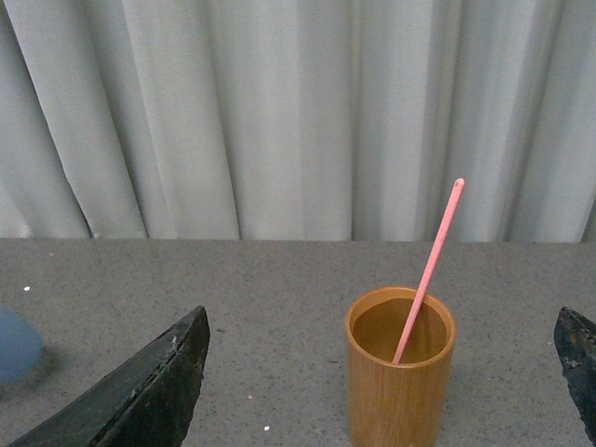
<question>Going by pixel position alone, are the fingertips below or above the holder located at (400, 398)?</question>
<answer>above</answer>
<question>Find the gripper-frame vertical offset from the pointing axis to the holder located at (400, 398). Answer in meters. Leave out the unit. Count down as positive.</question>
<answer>+0.183</answer>
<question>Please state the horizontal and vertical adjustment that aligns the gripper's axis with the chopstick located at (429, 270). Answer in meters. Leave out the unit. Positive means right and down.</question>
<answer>[+0.058, +0.118]</answer>
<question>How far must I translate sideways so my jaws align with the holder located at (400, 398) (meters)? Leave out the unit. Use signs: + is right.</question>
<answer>+0.035</answer>
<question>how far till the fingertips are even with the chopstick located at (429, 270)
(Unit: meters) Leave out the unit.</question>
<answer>0.179</answer>
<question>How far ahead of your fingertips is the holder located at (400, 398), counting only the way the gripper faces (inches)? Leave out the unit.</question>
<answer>4.6</answer>
